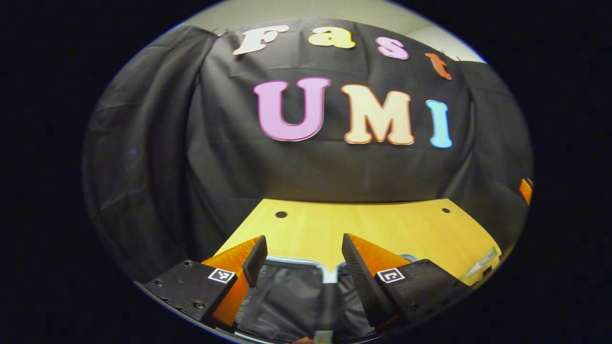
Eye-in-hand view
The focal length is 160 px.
Is the wooden table at [382, 229] farther from the camera than point [241, 260], or is it the other way around?

Farther: the wooden table at [382, 229]

How much more distant than point [326, 125] is point [252, 205], in millimetres?

Point [252, 205] is farther by 181 mm.

Going by depth from the camera, is point [353, 243] the nearer one relative to point [384, 100]?

yes

Tell which is farther away: point [356, 257] or point [306, 268].

Point [306, 268] is more distant.

I want to know how far the wooden table at [382, 229] is from point [252, 205]. Use millimetres.

It comes to 633 mm.

